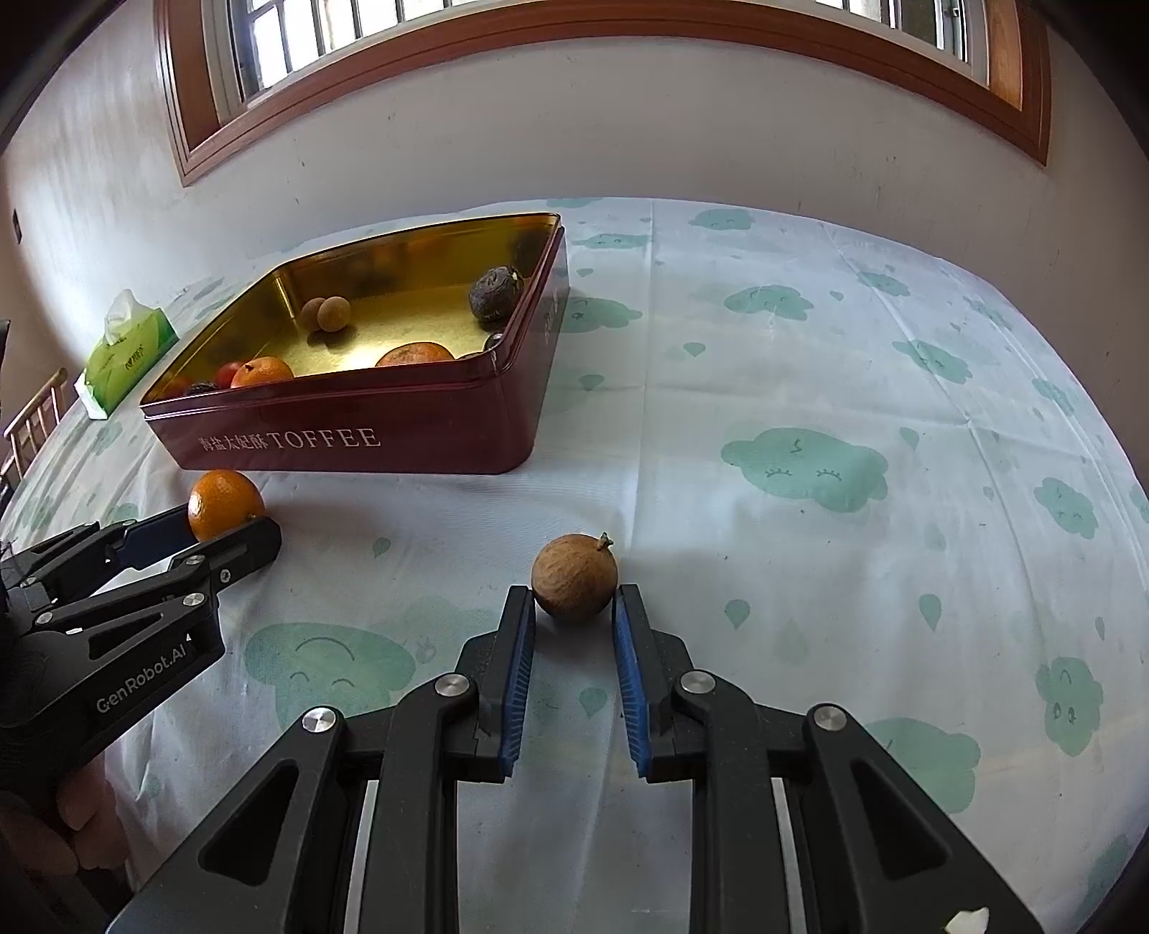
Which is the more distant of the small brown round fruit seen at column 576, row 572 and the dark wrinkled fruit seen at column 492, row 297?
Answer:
the dark wrinkled fruit
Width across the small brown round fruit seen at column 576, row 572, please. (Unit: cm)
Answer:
2.4 cm
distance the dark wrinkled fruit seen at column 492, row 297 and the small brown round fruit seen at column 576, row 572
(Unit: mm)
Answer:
181 mm
